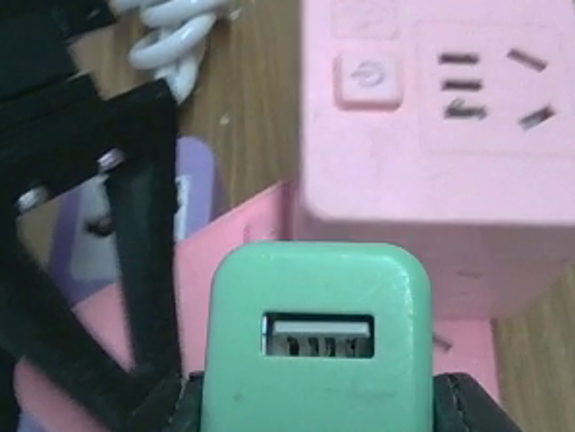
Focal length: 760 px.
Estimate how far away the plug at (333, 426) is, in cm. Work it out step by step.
True size ≈ 2.5 cm
Opposite edges: (201, 426), (431, 426)
Size in pixels = 431 - 201 = 230 px
Distance from the camera = focal length * true size / size in pixels = 760 * 2.5 / 230 = 8.3 cm
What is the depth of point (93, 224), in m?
0.24
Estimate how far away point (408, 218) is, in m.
0.14
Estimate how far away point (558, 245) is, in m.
0.14
